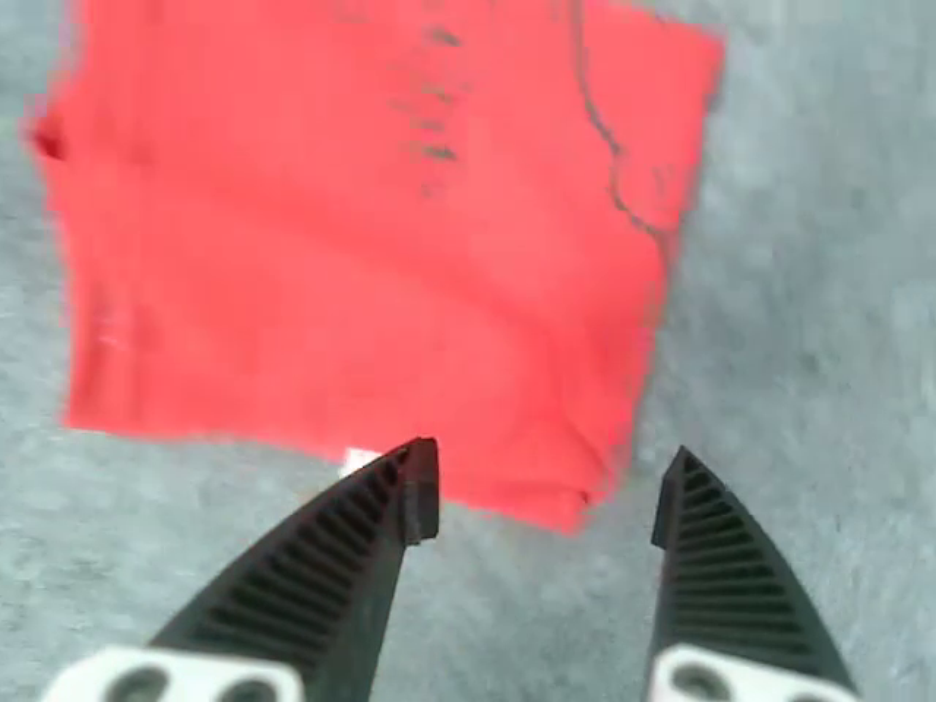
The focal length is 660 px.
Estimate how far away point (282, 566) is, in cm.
9.4
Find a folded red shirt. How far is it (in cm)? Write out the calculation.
Pixel: (364, 220)
Opposite edges: (35, 149), (666, 283)
Size in the image = √((666 − 35)² + (283 − 149)²) = 645 px
Actual size ≈ 19.0 cm
Distance = focal length × actual size ÷ size in the image = 660 × 19.0 ÷ 645 = 19.4 cm
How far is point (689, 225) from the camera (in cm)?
21.0
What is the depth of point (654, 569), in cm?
24.1
